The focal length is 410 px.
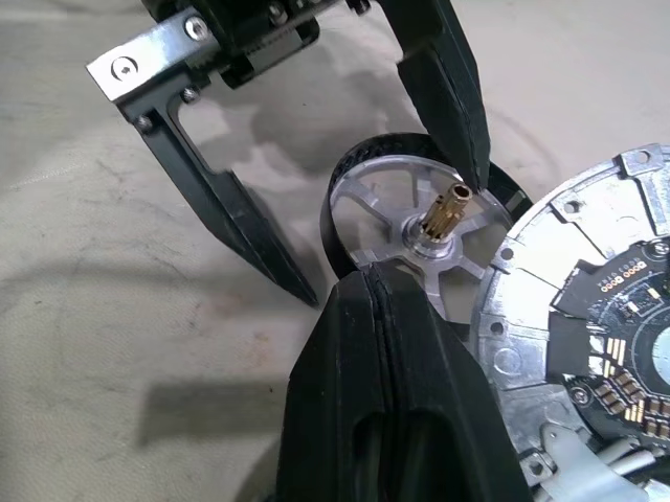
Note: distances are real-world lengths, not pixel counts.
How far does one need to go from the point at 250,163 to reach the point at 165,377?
90mm

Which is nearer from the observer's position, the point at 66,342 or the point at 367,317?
the point at 367,317

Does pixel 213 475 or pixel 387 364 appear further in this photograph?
pixel 213 475

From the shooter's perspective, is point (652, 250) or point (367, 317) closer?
point (367, 317)

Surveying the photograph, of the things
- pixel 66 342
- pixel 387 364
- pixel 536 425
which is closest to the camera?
pixel 387 364

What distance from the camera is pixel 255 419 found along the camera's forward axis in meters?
0.120

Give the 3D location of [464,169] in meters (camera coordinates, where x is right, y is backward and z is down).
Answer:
(0.044, -0.136, -0.027)

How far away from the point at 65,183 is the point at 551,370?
167mm

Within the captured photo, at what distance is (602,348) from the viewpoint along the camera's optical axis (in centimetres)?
10.4

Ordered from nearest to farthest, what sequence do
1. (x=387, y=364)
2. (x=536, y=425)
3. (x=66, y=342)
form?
(x=387, y=364), (x=536, y=425), (x=66, y=342)

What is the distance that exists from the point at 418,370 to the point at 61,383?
103 millimetres

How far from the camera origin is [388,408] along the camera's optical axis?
0.061 metres

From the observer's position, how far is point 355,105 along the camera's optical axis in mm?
205

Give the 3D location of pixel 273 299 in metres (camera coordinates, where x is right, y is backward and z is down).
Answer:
(-0.019, -0.140, 0.016)

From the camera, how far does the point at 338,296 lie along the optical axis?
7.9cm

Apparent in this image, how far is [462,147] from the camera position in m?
0.133

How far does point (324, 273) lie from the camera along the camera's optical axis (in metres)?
0.148

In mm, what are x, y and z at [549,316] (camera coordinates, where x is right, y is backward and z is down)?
(57, -107, 17)

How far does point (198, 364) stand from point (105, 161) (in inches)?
3.49

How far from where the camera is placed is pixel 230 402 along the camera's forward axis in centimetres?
12.1

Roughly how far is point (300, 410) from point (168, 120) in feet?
0.299

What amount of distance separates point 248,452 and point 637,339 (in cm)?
10.5

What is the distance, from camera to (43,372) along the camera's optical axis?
115 millimetres
